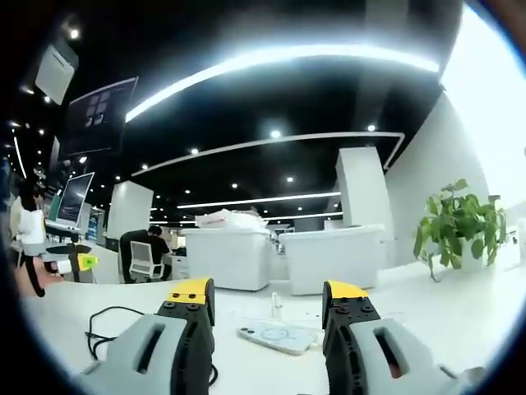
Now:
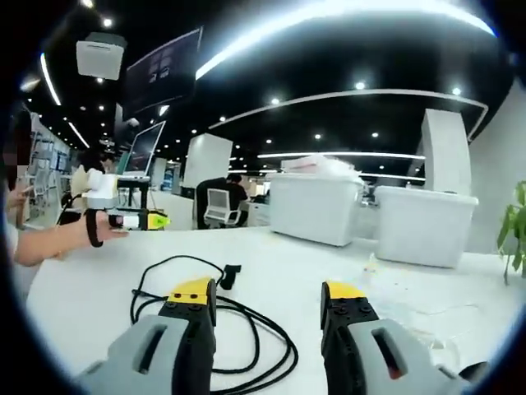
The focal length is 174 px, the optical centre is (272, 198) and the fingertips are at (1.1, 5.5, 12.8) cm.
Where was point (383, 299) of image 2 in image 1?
[294, 327]
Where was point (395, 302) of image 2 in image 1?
[306, 328]
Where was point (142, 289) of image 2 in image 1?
[92, 332]
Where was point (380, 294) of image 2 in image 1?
[291, 323]
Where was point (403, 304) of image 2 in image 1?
[313, 329]
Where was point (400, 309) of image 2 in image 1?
[309, 333]
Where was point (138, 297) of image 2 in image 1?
[91, 338]
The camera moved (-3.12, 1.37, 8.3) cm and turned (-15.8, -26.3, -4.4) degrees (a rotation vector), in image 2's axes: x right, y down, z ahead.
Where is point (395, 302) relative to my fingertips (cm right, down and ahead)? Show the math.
In image 1: (306, 328)
Lens distortion: too large to triangulate
Depth ≈ 20.5 cm
Right of the camera ≈ 21.6 cm
Down from the camera ≈ 18.3 cm
From the fingertips = (right, down, depth) - fingertips = (21.6, 18.3, 20.5) - (1.1, 5.5, 12.8) = (20.5, 12.8, 7.7) cm
Between the fingers? no
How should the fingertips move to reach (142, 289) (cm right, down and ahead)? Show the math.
In image 1: (92, 332)
Lens distortion: too large to triangulate
Depth ≈ 18.9 cm
Right of the camera ≈ -20.6 cm
Down from the camera ≈ 14.4 cm
From the fingertips = (right, down, depth) - fingertips = (-20.6, 14.4, 18.9) - (1.1, 5.5, 12.8) = (-21.7, 8.9, 6.1) cm
Between the fingers? no
